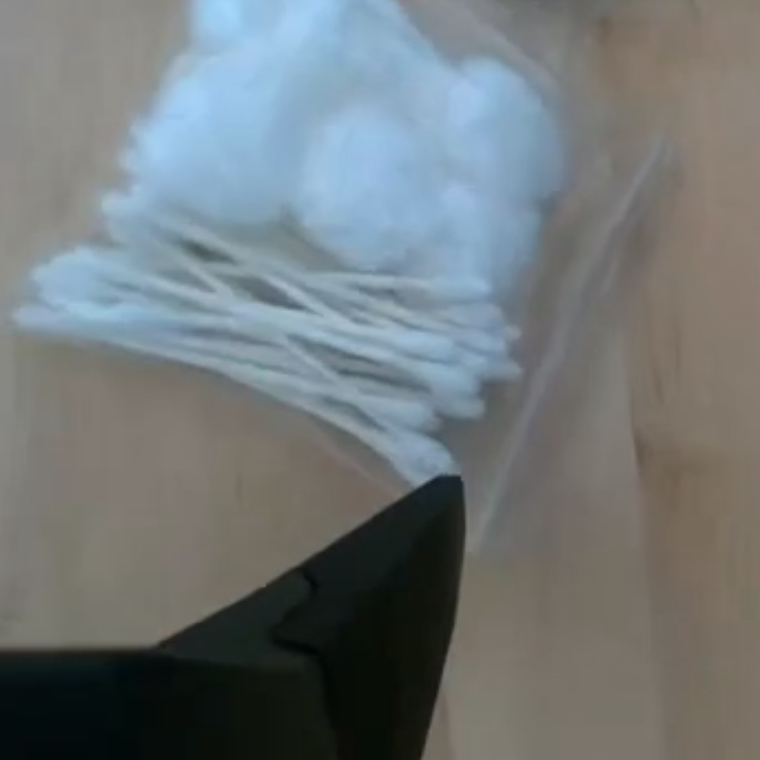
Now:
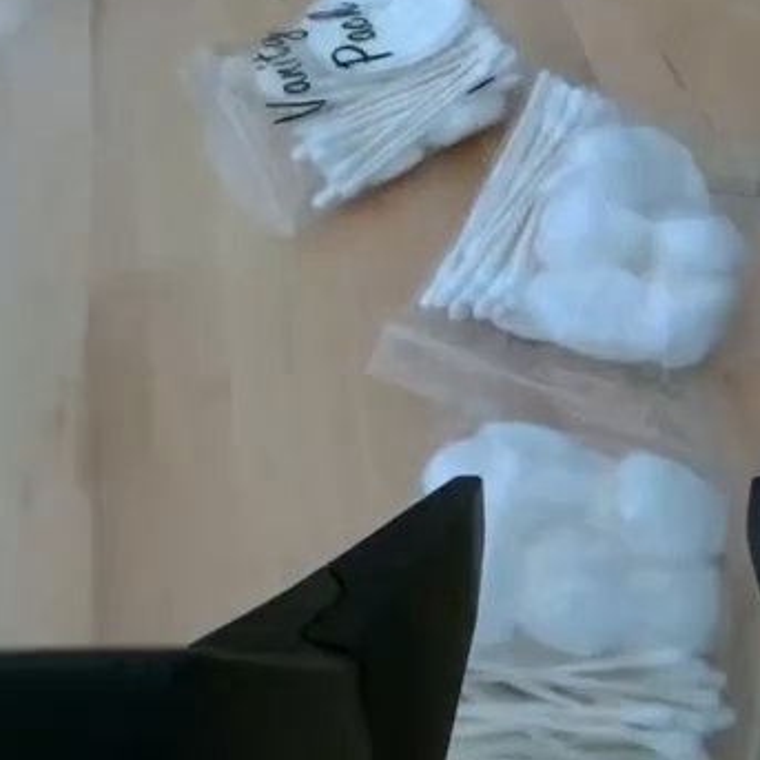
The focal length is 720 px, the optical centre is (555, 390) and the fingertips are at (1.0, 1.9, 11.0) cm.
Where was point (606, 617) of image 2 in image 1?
[399, 229]
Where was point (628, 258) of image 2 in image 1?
out of view
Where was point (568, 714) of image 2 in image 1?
[332, 327]
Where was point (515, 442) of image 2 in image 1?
out of view
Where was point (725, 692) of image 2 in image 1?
[515, 347]
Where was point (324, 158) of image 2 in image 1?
out of view
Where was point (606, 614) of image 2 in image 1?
[400, 226]
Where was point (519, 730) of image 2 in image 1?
[270, 337]
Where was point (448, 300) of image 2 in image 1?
out of view
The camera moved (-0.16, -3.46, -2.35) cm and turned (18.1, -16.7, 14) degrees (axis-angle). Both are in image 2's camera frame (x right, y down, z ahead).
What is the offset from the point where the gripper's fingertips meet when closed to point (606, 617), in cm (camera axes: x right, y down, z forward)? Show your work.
Same point in image 1: (399, 229)
Lens distortion: small
Corrected for the turn = (399, 229) rotated by (-18.1, 16.7, -14) degrees = (606, 475)
Shift in y = 475 - 617 = -142 px
Pixels from centre = 475 - 390 = 85 px
Depth = (focal length · move down - pixels from centre · move ahead) / shift = (720 · (-3.46) - 85 · (-2.35)) / (-142) = (-2491.2 - (-199.75)) / (-142) = -2291.45 / (-142) = 16.1 cm
Right of the camera = (x - centre x) · depth / focal length = (606 - 555) · 16.1 / 720 = 1.1 cm
Down from the camera = (y - centre y) · depth / focal length = (617 - 390) · 16.1 / 720 = 5.1 cm
From the fingertips = (right, down, depth) - fingertips = (1.1, 5.1, 16.1) - (1.0, 1.9, 11.0) = (0.1, 3.2, 5.1) cm
Would closing now pinch that exact spot? no
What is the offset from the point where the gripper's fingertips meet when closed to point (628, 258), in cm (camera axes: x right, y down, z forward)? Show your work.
Same point in image 1: out of view, so can't triangulate
Estimated depth ≈ 19.1 cm
Right of the camera = (x - centre x) · depth / focal length = (628 - 555) · 19.1 / 720 = 1.9 cm
Down from the camera = (y - centre y) · depth / focal length = (258 - 390) · 19.1 / 720 = -3.5 cm
From the fingertips = (right, down, depth) - fingertips = (1.9, -3.5, 19.1) - (1.0, 1.9, 11.0) = (0.9, -5.4, 8.1) cm
Would closing now pinch that exact spot? no
